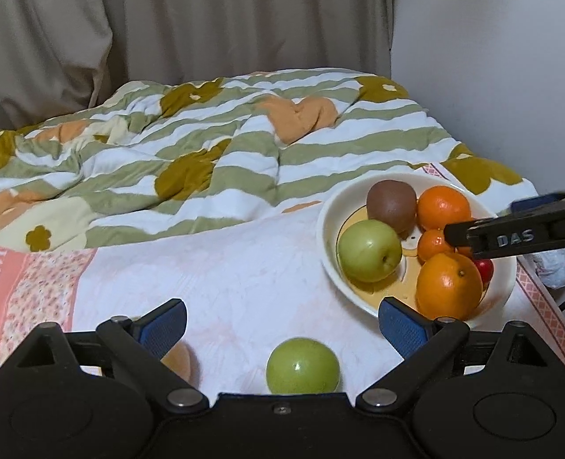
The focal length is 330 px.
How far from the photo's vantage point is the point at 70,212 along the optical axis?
0.622 m

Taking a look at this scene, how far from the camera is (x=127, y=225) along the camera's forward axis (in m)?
0.627

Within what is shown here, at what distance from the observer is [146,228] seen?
2.067 ft

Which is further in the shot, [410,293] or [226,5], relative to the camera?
[226,5]

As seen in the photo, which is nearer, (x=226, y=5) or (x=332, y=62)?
(x=226, y=5)

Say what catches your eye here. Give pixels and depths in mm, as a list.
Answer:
- white bowl (328, 225): 311 mm
- rumpled striped floral quilt (194, 158): 743 mm
- yellowish-brown fruit (181, 362): 224 mm
- wall (503, 52): 641 mm
- loose green apple (302, 366): 200 mm

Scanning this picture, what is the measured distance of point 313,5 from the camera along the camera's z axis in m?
1.118

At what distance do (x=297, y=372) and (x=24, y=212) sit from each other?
0.783 m

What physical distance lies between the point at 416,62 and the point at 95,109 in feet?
3.922

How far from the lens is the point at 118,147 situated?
2.522 feet

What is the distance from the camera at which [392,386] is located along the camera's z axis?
0.217 feet

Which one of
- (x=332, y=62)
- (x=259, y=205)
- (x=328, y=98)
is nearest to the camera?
(x=259, y=205)

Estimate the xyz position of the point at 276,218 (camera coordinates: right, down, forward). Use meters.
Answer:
(-0.007, -0.012, 0.376)

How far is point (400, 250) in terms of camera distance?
26.8cm

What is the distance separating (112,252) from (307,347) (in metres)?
0.271

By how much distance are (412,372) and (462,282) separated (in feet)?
0.624

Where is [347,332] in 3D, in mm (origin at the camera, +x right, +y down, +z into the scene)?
(54, 86, 261)

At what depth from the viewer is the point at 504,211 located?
482 mm
